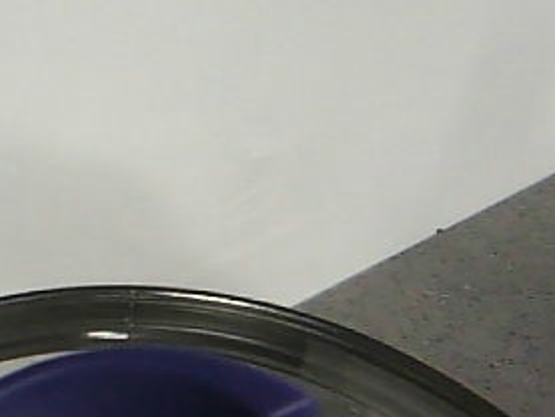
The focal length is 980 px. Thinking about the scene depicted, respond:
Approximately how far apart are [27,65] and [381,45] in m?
0.175

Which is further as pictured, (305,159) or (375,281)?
(375,281)

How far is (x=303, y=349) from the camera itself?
18.0 cm

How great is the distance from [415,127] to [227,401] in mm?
396

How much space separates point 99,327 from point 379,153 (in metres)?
0.321

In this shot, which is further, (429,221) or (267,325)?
(429,221)

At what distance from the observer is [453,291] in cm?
51.6

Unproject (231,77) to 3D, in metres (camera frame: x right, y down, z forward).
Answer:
(-0.018, -0.051, 0.388)

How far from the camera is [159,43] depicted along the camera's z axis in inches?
14.01

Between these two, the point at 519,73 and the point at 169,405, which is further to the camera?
the point at 519,73

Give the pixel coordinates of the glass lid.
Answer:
(127, 315)

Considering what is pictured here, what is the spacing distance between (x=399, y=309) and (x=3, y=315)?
352 mm

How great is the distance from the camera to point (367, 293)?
1.675 feet

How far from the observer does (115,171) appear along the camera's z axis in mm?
371

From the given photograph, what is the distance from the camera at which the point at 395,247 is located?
0.536 metres

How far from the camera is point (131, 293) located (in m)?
0.179

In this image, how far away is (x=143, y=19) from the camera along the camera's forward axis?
13.58 inches

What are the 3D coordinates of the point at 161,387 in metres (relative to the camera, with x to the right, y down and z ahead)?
(-0.013, 0.019, 0.106)
